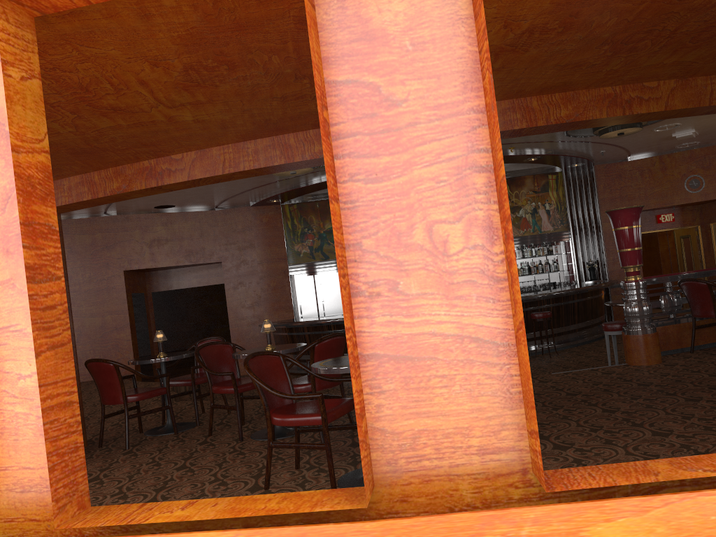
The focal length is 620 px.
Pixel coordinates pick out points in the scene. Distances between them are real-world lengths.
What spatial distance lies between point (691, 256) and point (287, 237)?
9.36 meters

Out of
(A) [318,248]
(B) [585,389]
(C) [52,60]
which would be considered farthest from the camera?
(A) [318,248]

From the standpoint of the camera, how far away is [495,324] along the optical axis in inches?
64.2

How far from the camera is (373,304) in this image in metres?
1.67

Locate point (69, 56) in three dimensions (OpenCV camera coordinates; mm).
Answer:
(-1199, -918, 2576)

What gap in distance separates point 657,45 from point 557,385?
338 centimetres

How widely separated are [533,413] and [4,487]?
5.08 feet

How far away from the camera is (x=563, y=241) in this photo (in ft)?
45.4

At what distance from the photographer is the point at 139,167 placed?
4.51 metres

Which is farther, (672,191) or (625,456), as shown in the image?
(672,191)

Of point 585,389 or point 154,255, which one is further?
point 154,255

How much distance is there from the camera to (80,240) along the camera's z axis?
1207 centimetres

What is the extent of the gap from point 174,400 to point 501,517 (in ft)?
24.4

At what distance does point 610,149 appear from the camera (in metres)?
12.0

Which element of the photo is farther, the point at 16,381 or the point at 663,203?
the point at 663,203

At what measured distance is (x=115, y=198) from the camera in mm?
4750

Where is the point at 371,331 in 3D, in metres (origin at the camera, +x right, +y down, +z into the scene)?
(0.04, 0.15, 1.67)

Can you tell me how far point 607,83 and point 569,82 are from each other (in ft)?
1.02

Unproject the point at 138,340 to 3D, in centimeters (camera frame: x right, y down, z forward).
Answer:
(-838, 240, 2363)

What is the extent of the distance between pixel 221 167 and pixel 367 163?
2885mm

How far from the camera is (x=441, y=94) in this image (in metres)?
1.65

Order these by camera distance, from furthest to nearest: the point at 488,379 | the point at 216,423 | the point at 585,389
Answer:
the point at 216,423 → the point at 585,389 → the point at 488,379

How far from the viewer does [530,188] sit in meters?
13.7
